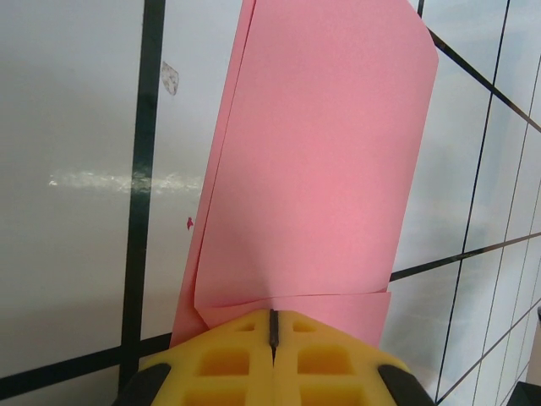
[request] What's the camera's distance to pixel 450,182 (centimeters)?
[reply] 17.2 cm
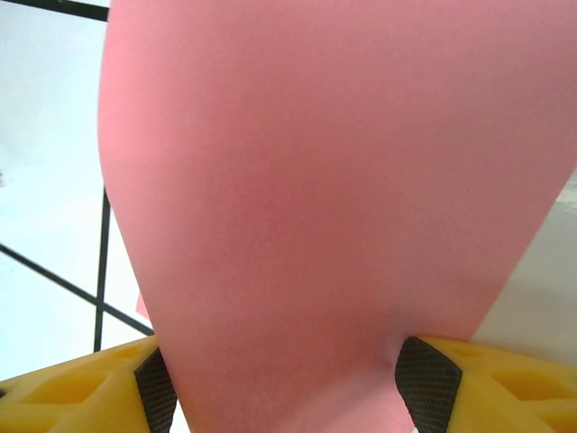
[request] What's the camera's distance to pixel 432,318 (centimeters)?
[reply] 8.2 cm
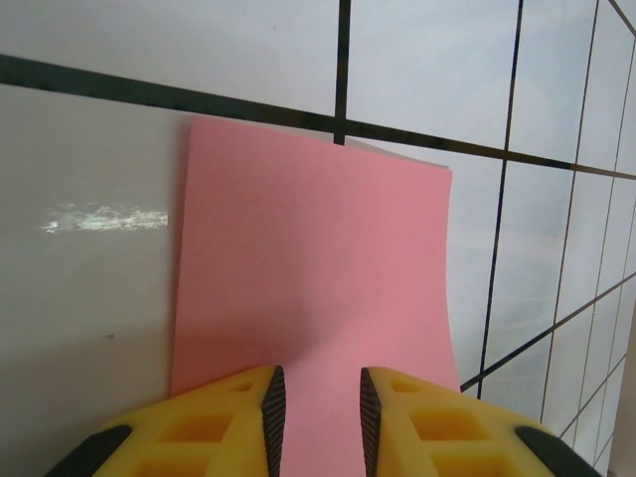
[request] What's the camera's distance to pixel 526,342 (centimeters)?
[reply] 21.7 cm
